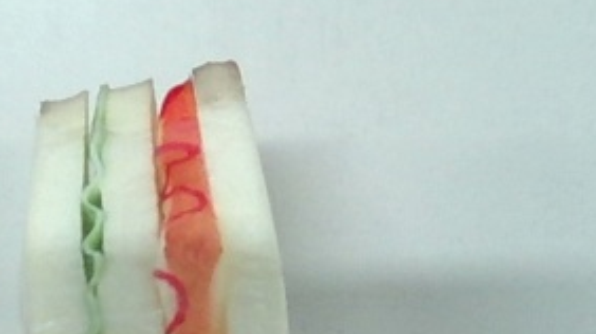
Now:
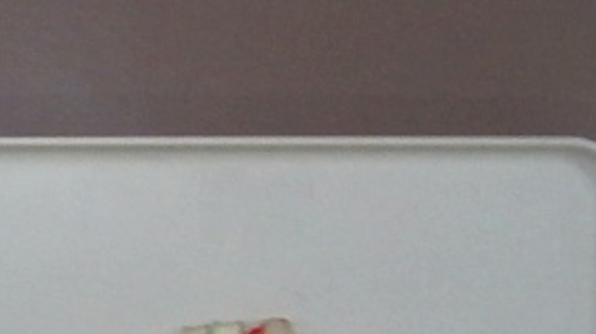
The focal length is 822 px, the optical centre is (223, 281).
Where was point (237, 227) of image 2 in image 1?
[259, 35]
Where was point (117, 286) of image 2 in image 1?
hidden
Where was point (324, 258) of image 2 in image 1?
[374, 79]
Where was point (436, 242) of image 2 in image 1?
[525, 57]
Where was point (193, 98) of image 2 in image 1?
out of view
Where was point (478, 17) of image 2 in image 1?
out of view
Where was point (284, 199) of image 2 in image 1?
out of view
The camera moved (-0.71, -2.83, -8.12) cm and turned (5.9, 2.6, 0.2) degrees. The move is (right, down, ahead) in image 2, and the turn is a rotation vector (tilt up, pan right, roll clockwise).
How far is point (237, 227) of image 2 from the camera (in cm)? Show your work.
Match in image 1: (259, 35)
Lens distortion: small
With the camera's turn undone = (259, 35) rotated by (-5.9, -2.6, -0.2) degrees = (221, 125)
Parallax in y = 125 - 227 = -102 px
Pixels from centre = 125 - 281 = -156 px
Depth = (focal length × move down - pixels from centre × move ahead) / parallax = (822 × (-2.83) - (-156) × (-8.12)) / (-102) = (-2326.26 - 1266.72) / (-102) = -3592.98 / (-102) = 35.2 cm
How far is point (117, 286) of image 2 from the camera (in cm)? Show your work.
Match in image 1: hidden, so can't triangulate
Depth by eye ≈ 35.1 cm
